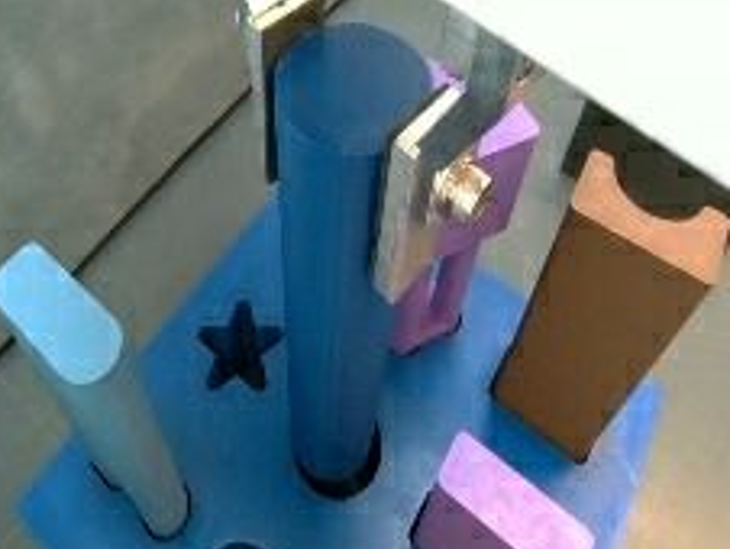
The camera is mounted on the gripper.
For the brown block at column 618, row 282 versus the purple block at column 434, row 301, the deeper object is the purple block.
